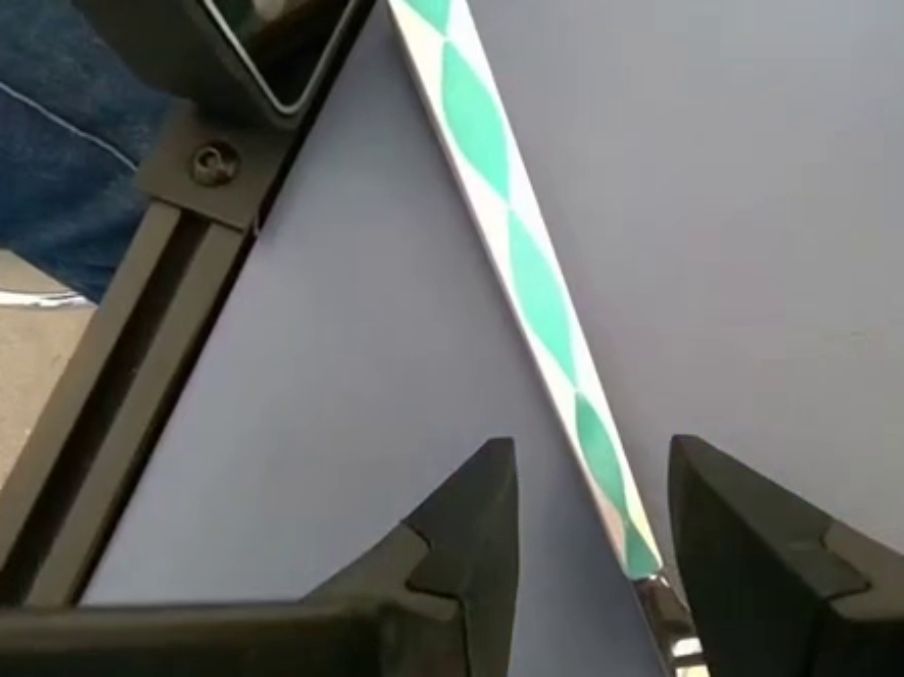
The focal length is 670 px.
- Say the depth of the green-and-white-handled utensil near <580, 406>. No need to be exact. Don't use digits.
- thirteen centimetres
